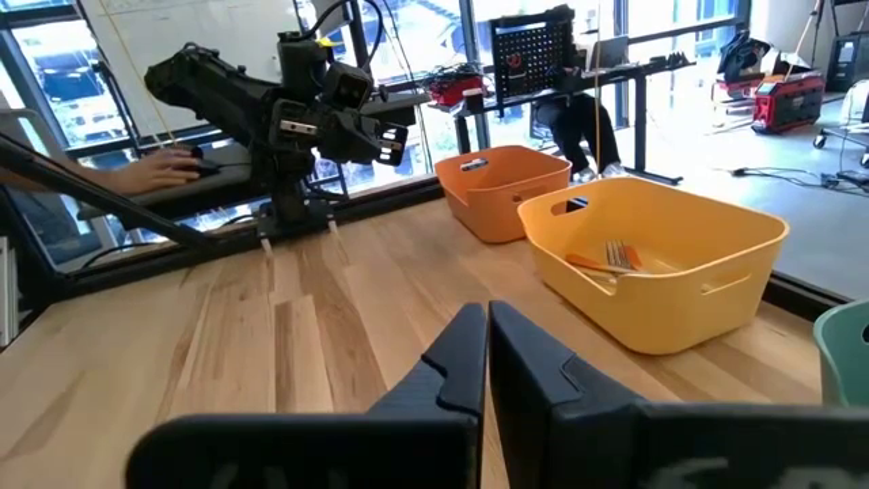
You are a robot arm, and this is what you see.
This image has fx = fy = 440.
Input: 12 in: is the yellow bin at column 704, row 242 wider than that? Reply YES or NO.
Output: NO
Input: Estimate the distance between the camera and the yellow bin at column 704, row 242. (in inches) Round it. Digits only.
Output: 16
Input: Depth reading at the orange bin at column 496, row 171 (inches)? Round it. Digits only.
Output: 28
